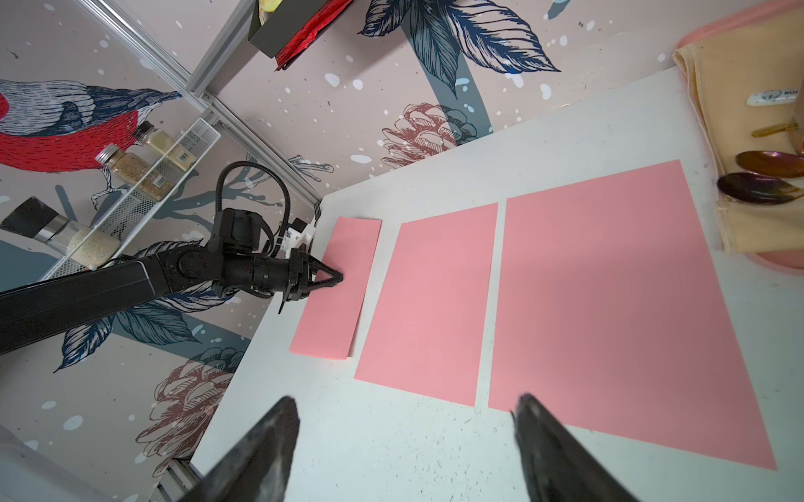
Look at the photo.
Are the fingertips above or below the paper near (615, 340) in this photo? In the photo, the fingertips are below the paper near (615, 340).
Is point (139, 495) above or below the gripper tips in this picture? Point (139, 495) appears below the gripper tips in the picture.
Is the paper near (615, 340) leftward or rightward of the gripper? Going by the photo, right.
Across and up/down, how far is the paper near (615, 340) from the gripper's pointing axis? It's 212 mm right and 118 mm down in the gripper's frame.
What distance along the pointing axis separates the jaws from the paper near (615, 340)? About 155 mm, forward only.
